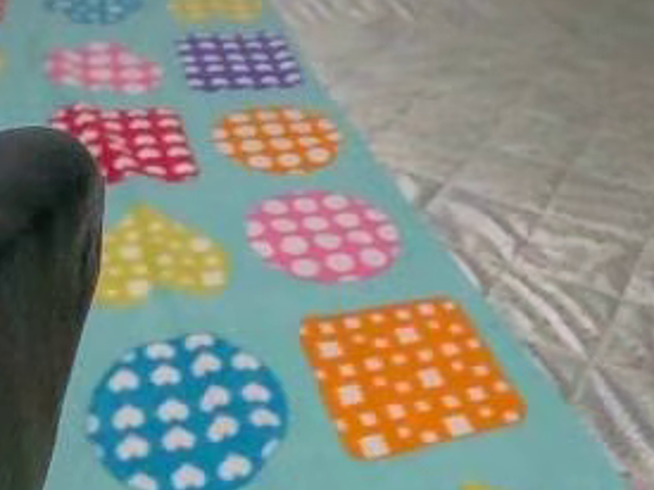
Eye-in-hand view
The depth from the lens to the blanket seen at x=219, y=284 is 0.764 m.
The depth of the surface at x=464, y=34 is 1.232 m.
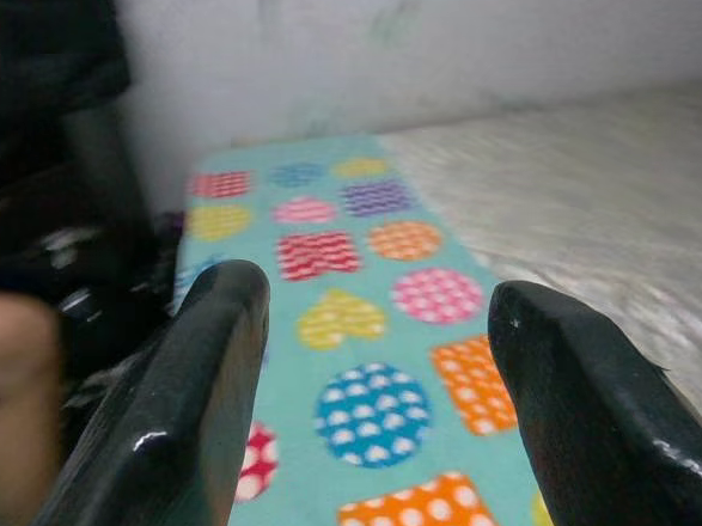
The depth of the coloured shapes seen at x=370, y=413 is 0.551 m.
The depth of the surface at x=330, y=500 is 0.467 m.
